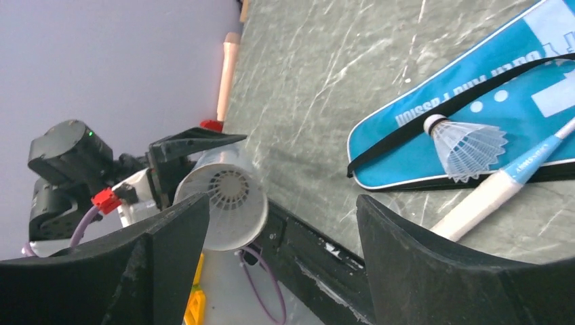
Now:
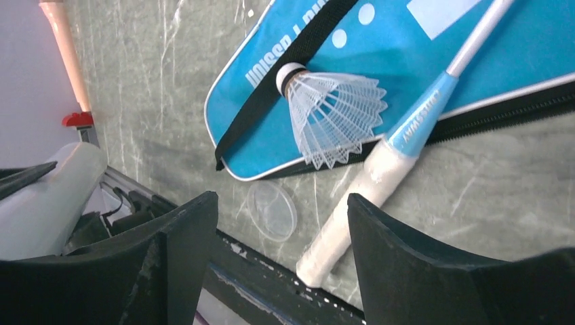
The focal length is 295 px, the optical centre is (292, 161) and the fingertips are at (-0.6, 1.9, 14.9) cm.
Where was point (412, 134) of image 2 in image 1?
[523, 168]
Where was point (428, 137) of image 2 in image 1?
[532, 174]
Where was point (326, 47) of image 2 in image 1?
[465, 110]
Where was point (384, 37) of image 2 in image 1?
[510, 111]
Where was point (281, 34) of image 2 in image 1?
[433, 96]
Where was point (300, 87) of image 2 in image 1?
[449, 127]
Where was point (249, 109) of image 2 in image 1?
[392, 138]
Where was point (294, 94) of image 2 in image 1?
[444, 130]
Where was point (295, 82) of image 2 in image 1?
[444, 125]
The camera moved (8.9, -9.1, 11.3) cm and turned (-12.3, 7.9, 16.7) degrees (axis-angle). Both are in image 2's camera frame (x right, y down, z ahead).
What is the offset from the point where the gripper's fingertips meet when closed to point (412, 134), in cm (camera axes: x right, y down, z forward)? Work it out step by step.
Same point in image 1: (523, 168)
Lens distortion: small
Without the rotation = (523, 168) rotated by (12.3, -7.9, -16.7) degrees = (455, 49)
Shift in y = 49 - 134 = -85 px
Pixels from centre = 49 - 161 = -112 px
Depth = (focal length * move down - pixels from centre * move ahead) / shift = (295 * (-9.1) - (-112) * 11.3) / (-85) = (-2684.5 - (-1265.6)) / (-85) = -1418.9 / (-85) = 16.7 cm
Right of the camera = (x - centre x) * depth / focal length = (412 - 292) * 16.7 / 295 = 6.8 cm
Down from the camera = (y - centre y) * depth / focal length = (134 - 161) * 16.7 / 295 = -1.5 cm
From the fingertips = (right, down, depth) - fingertips = (6.8, -1.5, 16.7) - (-0.6, 1.9, 14.9) = (7.4, -3.4, 1.8) cm
Is that point where the fingertips would close? no
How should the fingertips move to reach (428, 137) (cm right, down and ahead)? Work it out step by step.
Same point in image 1: (532, 174)
Lens distortion: small
Without the rotation = (532, 174) rotated by (12.3, -7.9, -16.7) degrees = (464, 52)
Shift in y = 52 - 137 = -85 px
Pixels from centre = 52 - 161 = -109 px
Depth = (focal length * move down - pixels from centre * move ahead) / shift = (295 * (-9.1) - (-109) * 11.3) / (-85) = (-2684.5 - (-1231.7)) / (-85) = -1452.8 / (-85) = 17.1 cm
Right of the camera = (x - centre x) * depth / focal length = (428 - 292) * 17.1 / 295 = 7.9 cm
Down from the camera = (y - centre y) * depth / focal length = (137 - 161) * 17.1 / 295 = -1.4 cm
From the fingertips = (right, down, depth) - fingertips = (7.9, -1.4, 17.1) - (-0.6, 1.9, 14.9) = (8.5, -3.3, 2.2) cm
Is that point where the fingertips would close? no
